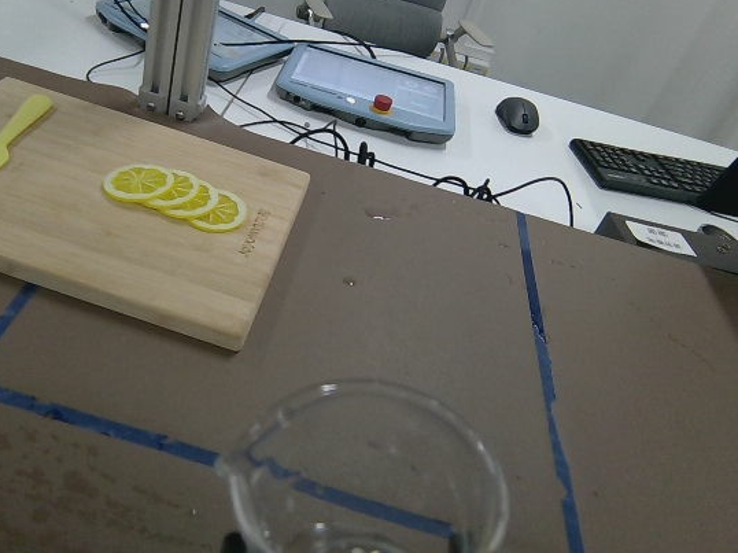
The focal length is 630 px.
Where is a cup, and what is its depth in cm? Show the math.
Position in the image: (355, 464)
Endpoints: (216, 466), (498, 466)
Size in the image = 498 − 216 = 282 px
Physical size ≈ 18.4 cm
Depth = focal length × physical size / size in the image = 630 × 18.4 / 282 = 41.1 cm
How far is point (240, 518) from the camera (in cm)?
34.3
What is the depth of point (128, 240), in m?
0.496
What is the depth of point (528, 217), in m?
0.700
